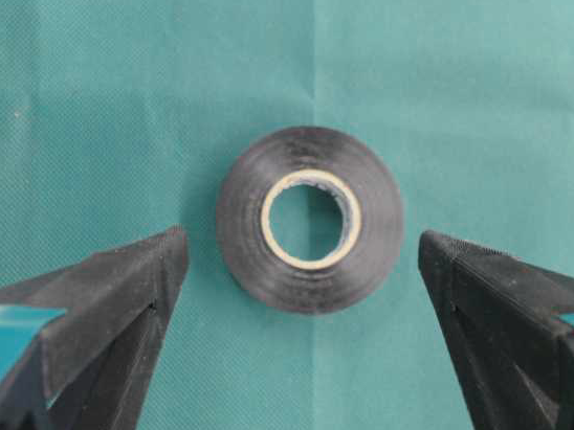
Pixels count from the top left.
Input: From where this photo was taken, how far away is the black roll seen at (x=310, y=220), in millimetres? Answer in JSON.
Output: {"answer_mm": 266}
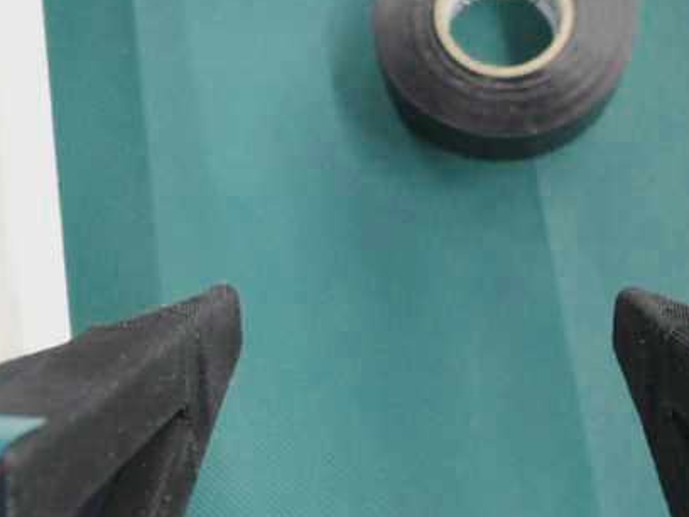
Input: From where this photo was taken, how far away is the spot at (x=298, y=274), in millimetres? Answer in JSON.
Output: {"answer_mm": 290}
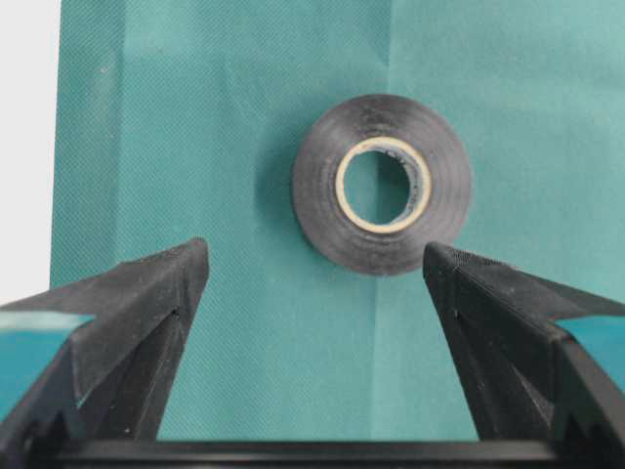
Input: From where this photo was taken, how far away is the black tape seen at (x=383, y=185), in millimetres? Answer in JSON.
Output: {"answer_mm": 260}
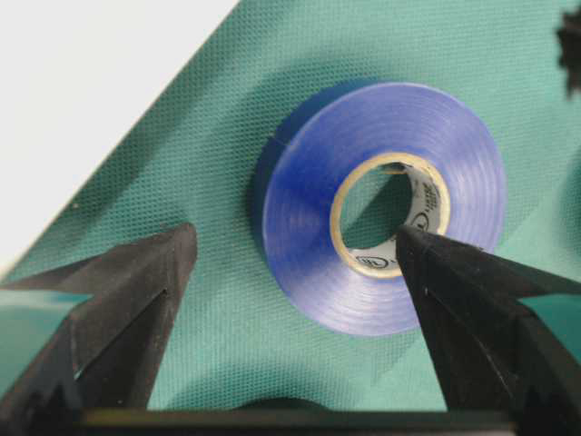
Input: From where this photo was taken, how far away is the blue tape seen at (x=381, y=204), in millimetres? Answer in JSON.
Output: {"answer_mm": 184}
